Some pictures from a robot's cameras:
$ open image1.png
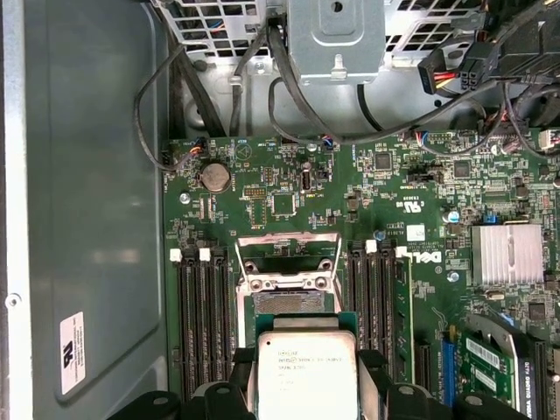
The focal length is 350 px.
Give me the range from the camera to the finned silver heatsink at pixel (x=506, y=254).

Roughly 24.1 cm

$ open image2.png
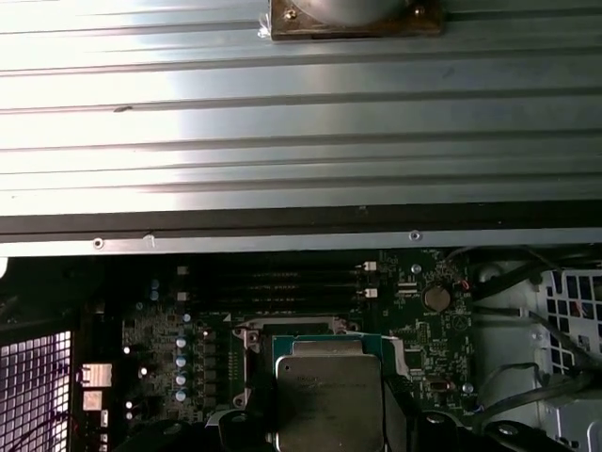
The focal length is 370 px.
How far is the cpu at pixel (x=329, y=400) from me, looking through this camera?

Roughly 14.2 cm

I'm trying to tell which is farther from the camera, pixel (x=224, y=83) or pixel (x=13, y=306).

Pixel (x=224, y=83)

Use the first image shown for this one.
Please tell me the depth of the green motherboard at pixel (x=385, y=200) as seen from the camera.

Roughly 25.4 cm

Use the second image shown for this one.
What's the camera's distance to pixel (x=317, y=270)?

Roughly 30.4 cm

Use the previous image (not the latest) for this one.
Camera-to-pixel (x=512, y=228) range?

Roughly 24.3 cm

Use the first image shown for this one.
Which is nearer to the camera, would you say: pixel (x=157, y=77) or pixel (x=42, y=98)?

Pixel (x=42, y=98)

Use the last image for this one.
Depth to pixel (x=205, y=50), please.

Roughly 35.8 cm

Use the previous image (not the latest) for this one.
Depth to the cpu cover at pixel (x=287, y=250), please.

Roughly 25.4 cm

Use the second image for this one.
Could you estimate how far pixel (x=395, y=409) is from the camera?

Roughly 12.1 cm

